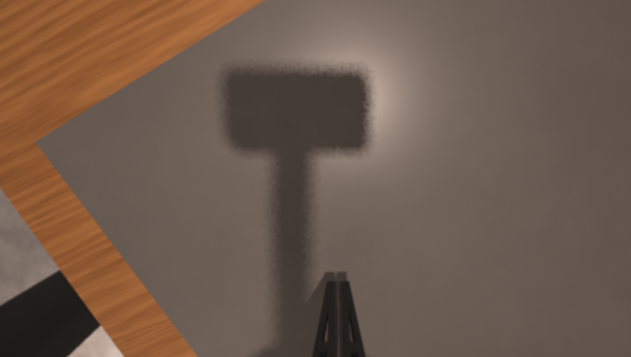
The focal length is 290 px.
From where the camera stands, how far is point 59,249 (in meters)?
0.148

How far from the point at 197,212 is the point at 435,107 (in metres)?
0.118

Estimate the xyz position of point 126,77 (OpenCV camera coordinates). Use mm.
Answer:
(-80, -44, 127)

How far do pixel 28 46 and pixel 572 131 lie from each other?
0.774 feet

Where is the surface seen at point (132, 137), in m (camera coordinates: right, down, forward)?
(-0.081, -0.019, 0.133)

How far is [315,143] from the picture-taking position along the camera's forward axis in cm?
12.9

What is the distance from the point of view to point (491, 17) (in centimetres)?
11.2

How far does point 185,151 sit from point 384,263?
10.7 cm

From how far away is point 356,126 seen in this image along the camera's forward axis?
0.126 m

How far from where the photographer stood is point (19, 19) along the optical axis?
12.3 centimetres

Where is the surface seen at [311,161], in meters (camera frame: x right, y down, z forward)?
(-0.001, -0.008, 0.131)

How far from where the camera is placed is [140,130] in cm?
13.2

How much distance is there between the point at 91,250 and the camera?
14.8cm

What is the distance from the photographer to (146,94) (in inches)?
5.02

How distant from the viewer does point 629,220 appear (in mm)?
129
